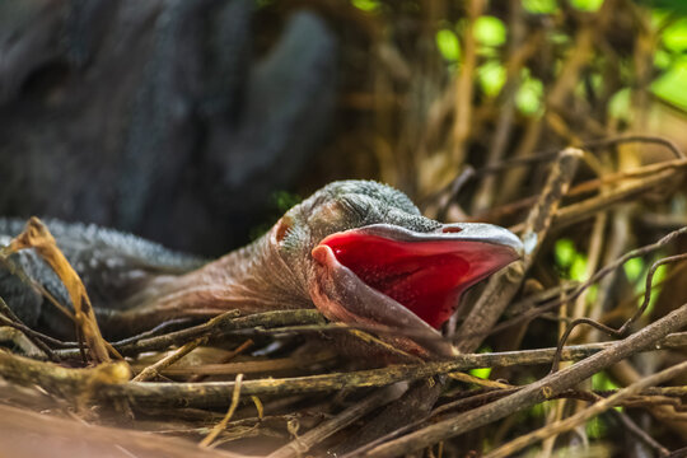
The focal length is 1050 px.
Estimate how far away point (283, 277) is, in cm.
18.0
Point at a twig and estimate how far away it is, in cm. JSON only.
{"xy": [215, 330], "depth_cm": 15.7}
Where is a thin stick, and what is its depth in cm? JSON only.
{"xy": [168, 360], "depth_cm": 15.6}
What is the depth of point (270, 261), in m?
0.183
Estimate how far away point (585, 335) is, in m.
0.188
